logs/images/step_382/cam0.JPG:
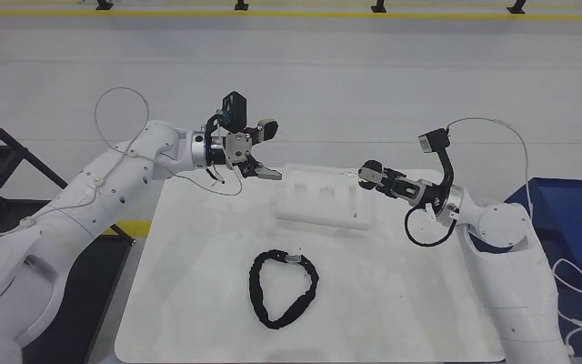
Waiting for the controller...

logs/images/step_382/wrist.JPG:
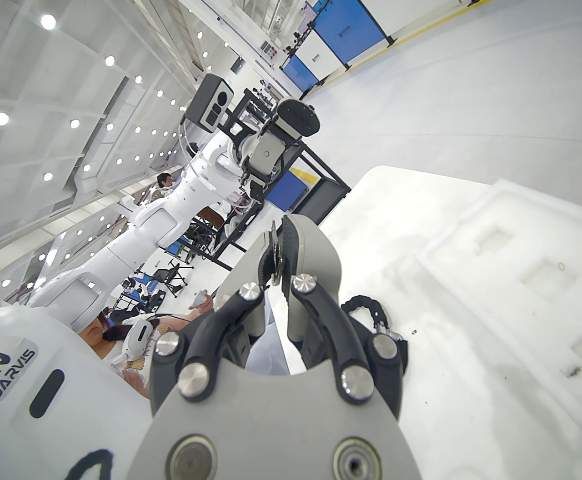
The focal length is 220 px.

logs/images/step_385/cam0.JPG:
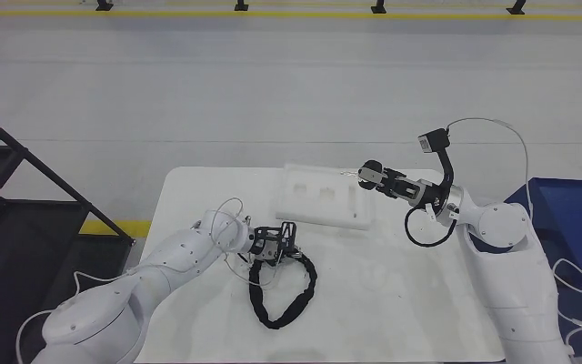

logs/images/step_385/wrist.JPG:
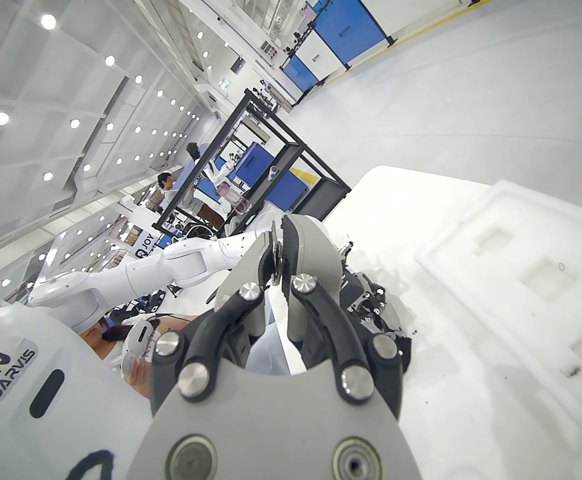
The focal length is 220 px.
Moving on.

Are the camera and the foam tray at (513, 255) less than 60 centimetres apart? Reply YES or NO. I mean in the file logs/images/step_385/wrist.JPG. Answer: YES
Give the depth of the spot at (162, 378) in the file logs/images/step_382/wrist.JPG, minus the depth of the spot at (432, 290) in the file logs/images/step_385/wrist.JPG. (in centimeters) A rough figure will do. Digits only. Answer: -32
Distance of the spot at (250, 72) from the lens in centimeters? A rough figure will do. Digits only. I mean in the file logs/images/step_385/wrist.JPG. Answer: 581
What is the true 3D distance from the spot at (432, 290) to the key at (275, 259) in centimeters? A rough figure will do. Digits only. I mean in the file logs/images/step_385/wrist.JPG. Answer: 40
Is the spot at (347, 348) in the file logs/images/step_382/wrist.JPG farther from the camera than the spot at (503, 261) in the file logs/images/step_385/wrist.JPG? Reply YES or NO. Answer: NO
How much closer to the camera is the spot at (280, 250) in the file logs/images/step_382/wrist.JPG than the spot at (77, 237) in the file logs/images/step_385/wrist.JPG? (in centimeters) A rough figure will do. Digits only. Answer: 499
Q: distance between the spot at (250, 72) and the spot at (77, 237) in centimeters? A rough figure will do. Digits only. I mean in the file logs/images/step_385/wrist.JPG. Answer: 612
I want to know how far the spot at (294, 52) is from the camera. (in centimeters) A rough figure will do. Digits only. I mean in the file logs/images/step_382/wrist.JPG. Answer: 504
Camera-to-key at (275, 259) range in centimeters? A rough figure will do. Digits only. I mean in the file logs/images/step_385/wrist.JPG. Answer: 12
